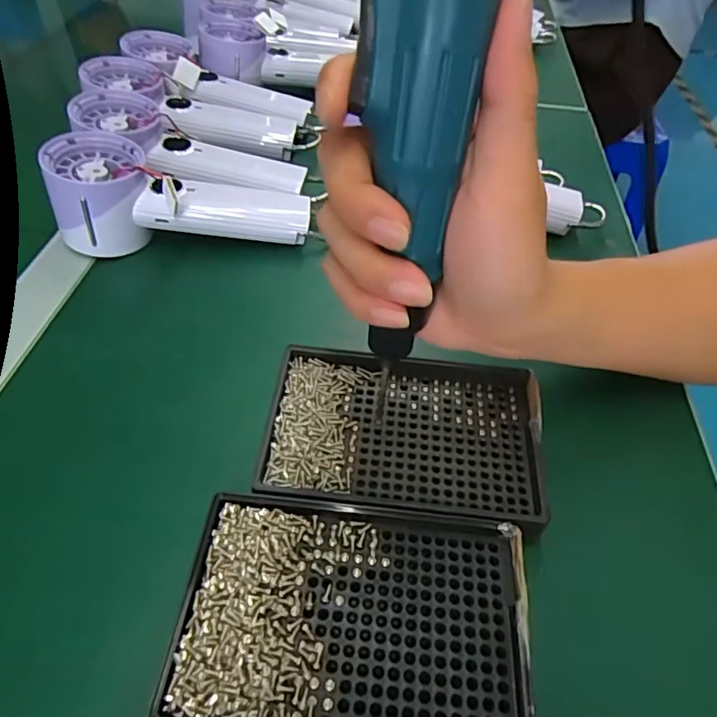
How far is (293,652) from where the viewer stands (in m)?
0.20

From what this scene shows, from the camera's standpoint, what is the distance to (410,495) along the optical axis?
0.25 m

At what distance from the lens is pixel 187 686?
0.19m

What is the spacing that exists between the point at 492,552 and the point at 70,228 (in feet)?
1.10

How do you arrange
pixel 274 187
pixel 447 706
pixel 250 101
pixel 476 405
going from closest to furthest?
pixel 447 706
pixel 476 405
pixel 274 187
pixel 250 101

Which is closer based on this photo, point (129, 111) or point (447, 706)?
point (447, 706)

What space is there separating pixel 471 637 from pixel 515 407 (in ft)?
0.40

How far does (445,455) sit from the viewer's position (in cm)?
26.7

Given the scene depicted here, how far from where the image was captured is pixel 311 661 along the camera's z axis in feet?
0.66

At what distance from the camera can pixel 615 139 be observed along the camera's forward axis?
108.6cm

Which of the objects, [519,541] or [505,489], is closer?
[519,541]

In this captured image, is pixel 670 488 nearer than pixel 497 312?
No

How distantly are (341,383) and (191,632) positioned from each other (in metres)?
0.14

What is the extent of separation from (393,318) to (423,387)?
0.10 metres

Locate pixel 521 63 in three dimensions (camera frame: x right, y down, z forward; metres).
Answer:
(0.051, -0.092, 0.162)

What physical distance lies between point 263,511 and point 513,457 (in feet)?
0.42

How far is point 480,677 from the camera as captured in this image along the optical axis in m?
0.20

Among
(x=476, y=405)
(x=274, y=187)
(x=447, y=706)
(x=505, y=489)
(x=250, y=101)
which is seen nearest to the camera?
(x=447, y=706)

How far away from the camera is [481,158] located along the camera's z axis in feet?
0.59

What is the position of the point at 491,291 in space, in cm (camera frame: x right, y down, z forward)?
(5.2, -2.6, 20.2)

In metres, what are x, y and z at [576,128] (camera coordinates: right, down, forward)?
(0.225, -0.237, 0.532)

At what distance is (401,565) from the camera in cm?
22.9

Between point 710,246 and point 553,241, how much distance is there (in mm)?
125
